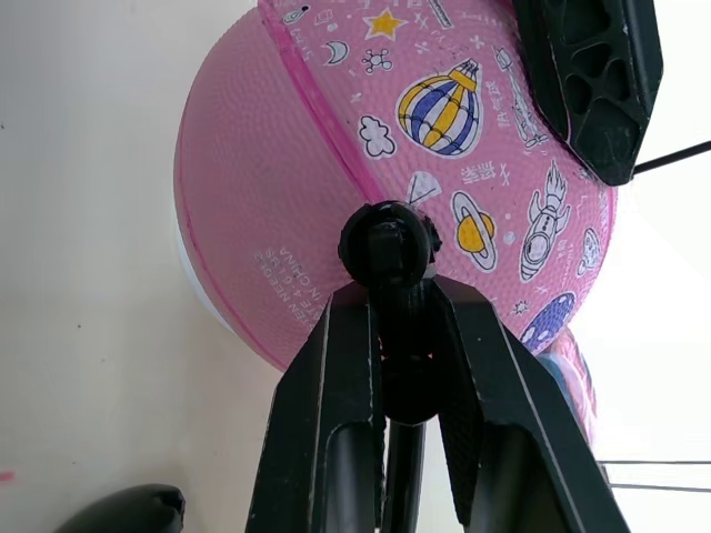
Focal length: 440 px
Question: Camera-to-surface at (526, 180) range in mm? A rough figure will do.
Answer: Approx. 106 millimetres.

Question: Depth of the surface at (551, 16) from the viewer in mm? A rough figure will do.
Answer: Approx. 100 millimetres.

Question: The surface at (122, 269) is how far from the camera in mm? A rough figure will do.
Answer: Approx. 181 millimetres.

